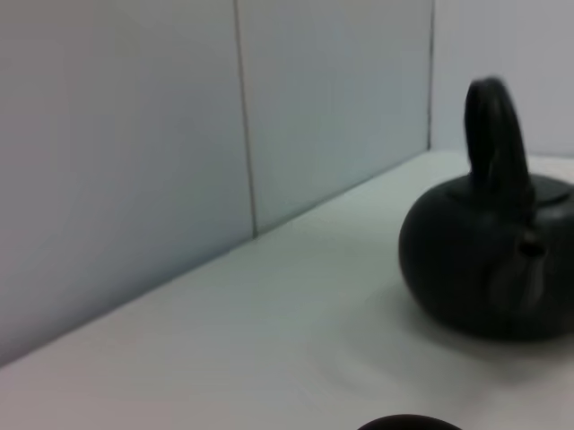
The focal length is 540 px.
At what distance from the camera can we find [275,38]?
0.529 meters

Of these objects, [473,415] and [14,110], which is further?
[14,110]

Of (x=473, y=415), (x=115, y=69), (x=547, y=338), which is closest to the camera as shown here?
(x=473, y=415)

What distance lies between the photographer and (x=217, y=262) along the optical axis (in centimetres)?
49.9

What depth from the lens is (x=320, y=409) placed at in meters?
0.297

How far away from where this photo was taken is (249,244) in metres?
0.536

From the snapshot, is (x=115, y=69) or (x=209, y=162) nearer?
(x=115, y=69)

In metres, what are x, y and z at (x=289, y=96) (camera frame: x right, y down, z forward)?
(0.008, -0.124, 0.557)

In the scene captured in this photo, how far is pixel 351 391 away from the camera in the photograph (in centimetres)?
31.0

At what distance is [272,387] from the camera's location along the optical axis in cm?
31.9

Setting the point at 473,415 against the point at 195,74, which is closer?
the point at 473,415

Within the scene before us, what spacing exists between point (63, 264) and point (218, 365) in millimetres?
143

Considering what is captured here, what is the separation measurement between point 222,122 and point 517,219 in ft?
0.907

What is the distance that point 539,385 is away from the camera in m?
0.300

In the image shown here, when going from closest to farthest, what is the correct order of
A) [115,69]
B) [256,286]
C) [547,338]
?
[547,338]
[115,69]
[256,286]

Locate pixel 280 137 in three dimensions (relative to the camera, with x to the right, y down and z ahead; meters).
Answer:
(-0.001, -0.082, 0.558)

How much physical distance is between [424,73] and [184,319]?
1.780 ft

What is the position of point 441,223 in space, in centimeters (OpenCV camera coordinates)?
(9.9, 0.4, 33.7)

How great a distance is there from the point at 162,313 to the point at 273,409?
0.148m

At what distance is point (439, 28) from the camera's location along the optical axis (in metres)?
0.771

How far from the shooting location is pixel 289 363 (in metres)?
0.340

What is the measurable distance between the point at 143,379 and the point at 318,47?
391 mm

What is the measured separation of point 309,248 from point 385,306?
5.13 inches
